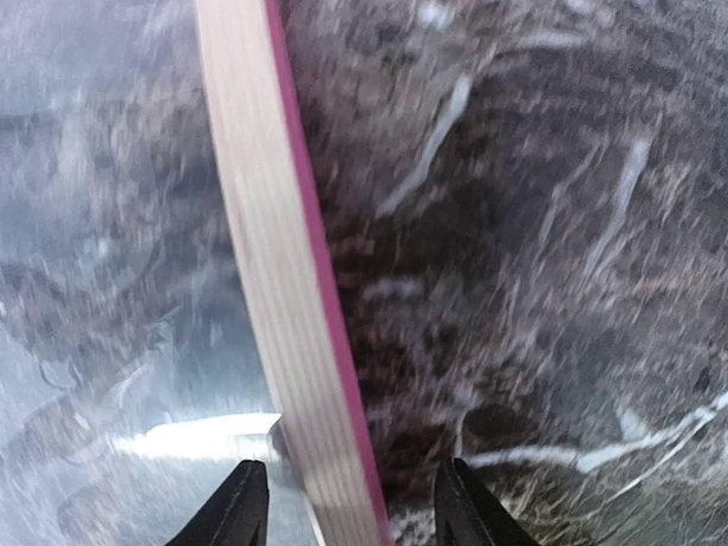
Question: please estimate depth for point 92,187
Tell me briefly.
Answer: Looks like 0.100 m.

Question: Let me know the depth of point 284,83. Tell me briefly.
Answer: About 0.087 m.

Question: Guess how far point 417,502 is from the lens. Tell me briefly.
Answer: Close to 0.105 m.

Question: Report the depth value at point 331,480. Tell me briefly.
Answer: Looks like 0.094 m.

Question: how far away is point 177,170 from the camera in this shot
Answer in a sentence.
Answer: It's roughly 0.098 m from the lens.

Question: Between point 331,480 and point 417,502, how far is it? Tell me briefly.
Answer: 0.030 m

Question: distance point 92,187 and point 586,228
Tell me briefly.
Answer: Around 0.139 m.

